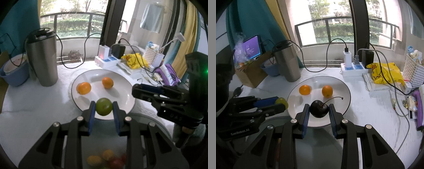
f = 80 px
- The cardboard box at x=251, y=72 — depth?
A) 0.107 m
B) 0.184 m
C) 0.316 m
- C
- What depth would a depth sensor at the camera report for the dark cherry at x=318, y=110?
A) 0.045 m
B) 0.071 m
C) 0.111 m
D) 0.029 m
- C
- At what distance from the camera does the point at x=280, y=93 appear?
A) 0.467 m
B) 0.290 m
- B
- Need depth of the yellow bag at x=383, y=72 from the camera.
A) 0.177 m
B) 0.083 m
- A
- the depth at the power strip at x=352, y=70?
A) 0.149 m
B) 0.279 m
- B
